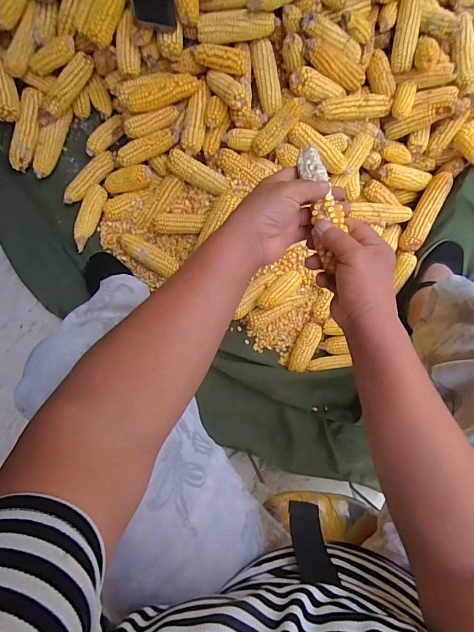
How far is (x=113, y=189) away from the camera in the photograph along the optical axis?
76.3 centimetres

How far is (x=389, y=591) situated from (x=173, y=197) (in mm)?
709

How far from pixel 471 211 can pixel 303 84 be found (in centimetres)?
46.5

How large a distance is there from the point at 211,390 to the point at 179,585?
1.492 ft

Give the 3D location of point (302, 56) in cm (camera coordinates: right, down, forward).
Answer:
(12.4, -49.5, 70.5)

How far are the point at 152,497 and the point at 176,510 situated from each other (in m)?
0.028

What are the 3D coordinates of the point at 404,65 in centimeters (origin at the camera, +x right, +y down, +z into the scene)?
(35.6, -53.2, 78.6)

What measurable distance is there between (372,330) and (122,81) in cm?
69.6

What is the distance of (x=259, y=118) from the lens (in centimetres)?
74.4

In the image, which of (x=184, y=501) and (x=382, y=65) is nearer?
(x=184, y=501)

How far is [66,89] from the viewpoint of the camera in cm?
73.1

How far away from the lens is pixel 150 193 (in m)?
0.779

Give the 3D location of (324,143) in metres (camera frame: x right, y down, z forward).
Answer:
(0.174, -0.343, 0.736)

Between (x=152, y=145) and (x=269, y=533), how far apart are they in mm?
694

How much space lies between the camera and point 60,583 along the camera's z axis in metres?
0.166

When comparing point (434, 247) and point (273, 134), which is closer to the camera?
point (273, 134)

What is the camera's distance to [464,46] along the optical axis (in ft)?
2.538

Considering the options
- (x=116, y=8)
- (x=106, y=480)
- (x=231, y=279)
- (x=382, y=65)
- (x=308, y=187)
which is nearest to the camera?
(x=106, y=480)

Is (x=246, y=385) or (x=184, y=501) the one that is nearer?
(x=184, y=501)

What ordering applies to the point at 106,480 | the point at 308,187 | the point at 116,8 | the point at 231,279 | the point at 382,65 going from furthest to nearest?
1. the point at 382,65
2. the point at 116,8
3. the point at 308,187
4. the point at 231,279
5. the point at 106,480

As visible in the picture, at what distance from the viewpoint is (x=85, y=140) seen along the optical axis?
80.7 centimetres

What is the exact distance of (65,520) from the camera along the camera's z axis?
182 millimetres

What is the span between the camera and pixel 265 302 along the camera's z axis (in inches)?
29.92
